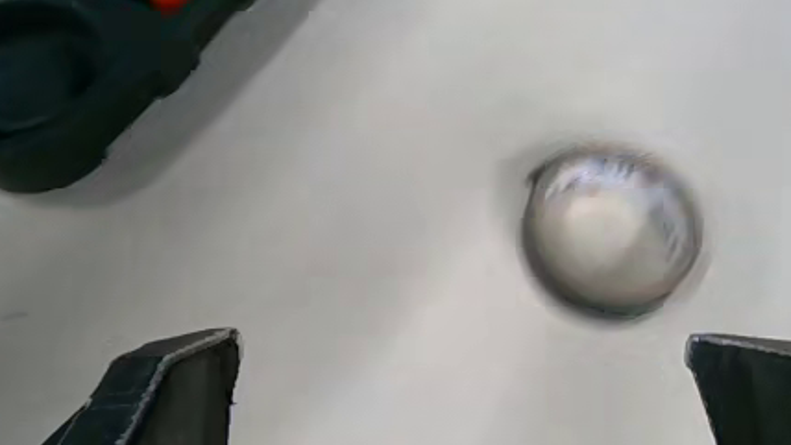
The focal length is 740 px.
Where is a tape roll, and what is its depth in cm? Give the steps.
Pixel: (608, 231)
Endpoints: (527, 203), (695, 259)
Size in pixels = √((695 − 527)² + (259 − 203)²) = 177 px
Real size ≈ 5.1 cm
Distance = focal length × real size ÷ size in pixels = 740 × 5.1 ÷ 177 = 21.3 cm
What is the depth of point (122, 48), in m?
0.23
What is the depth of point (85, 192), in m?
0.23
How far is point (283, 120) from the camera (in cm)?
23.4
